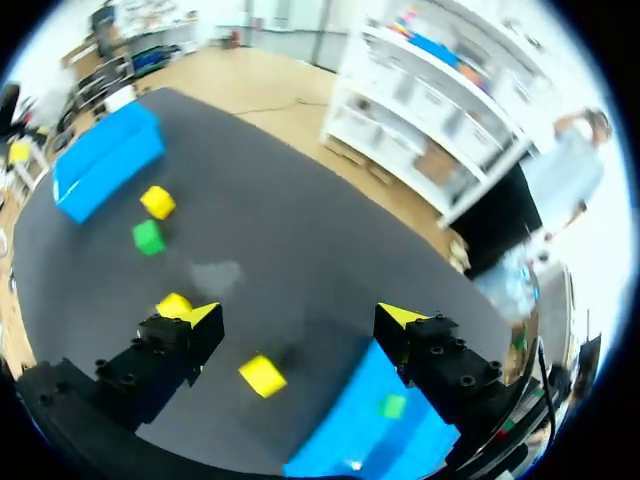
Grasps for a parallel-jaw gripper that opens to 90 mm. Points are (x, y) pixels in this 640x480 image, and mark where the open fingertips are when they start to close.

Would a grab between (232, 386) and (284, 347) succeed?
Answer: Yes

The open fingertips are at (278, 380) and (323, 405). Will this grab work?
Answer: No

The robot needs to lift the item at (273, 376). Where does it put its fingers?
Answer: [[244, 386], [282, 359]]

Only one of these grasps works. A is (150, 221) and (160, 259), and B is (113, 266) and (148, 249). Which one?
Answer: A

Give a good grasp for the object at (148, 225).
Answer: [[137, 248], [168, 233]]

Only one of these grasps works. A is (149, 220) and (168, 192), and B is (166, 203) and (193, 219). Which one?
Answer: A

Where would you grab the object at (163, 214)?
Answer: [[145, 221], [174, 191]]

